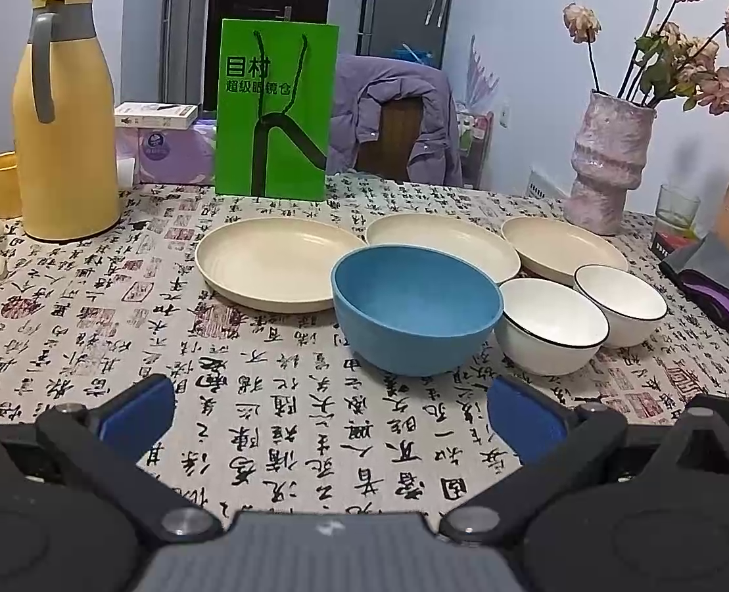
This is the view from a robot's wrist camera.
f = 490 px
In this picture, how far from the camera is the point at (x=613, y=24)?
1216 mm
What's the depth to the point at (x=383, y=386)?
416 mm
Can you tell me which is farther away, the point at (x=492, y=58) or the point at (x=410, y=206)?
the point at (x=492, y=58)
